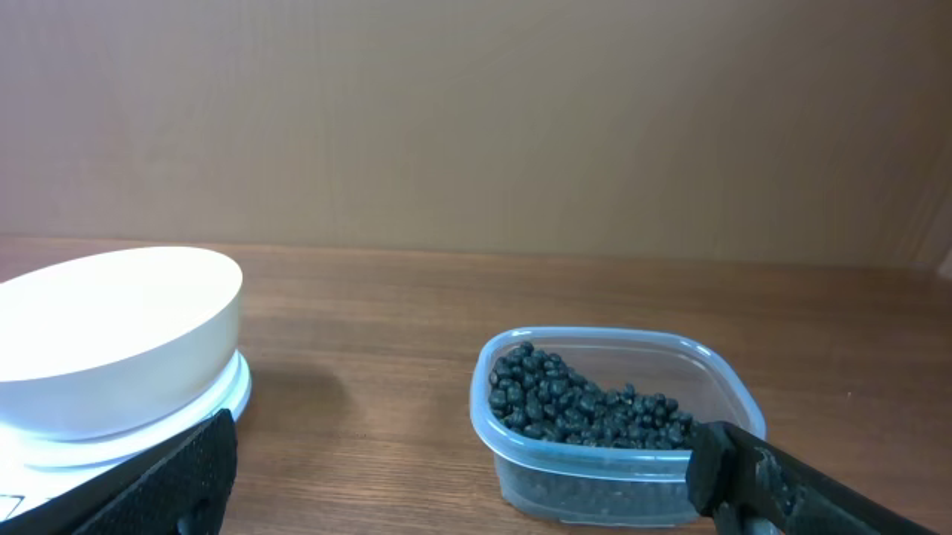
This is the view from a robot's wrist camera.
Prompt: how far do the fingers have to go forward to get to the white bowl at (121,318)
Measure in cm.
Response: About 25.2cm

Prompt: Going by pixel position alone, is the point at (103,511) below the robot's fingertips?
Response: Yes

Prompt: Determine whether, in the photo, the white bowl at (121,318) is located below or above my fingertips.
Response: Above

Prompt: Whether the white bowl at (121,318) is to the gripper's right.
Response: No

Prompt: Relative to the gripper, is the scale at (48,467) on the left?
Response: Yes

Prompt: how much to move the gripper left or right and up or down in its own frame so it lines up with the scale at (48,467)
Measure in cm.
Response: Left: 24.7cm / down: 15.1cm

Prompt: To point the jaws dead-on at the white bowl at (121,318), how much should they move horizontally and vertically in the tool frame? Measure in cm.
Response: Left: 27.8cm / down: 12.3cm

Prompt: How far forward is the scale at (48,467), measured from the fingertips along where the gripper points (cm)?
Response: About 13.1cm

